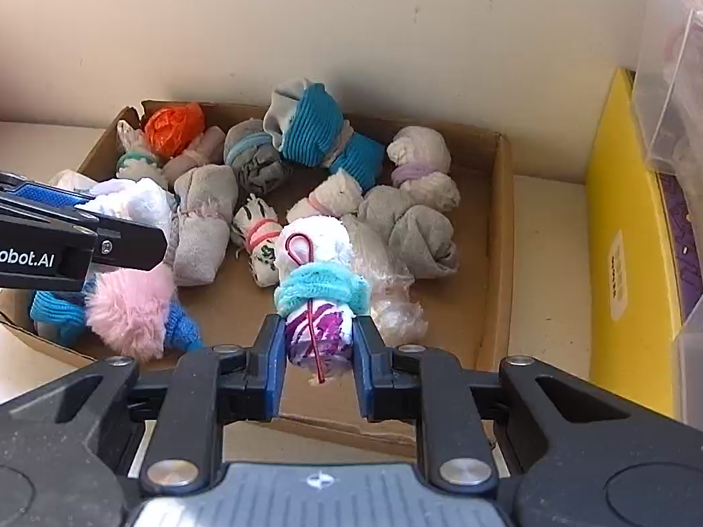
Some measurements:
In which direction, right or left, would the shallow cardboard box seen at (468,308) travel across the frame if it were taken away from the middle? right
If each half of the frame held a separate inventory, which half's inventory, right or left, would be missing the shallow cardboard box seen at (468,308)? left
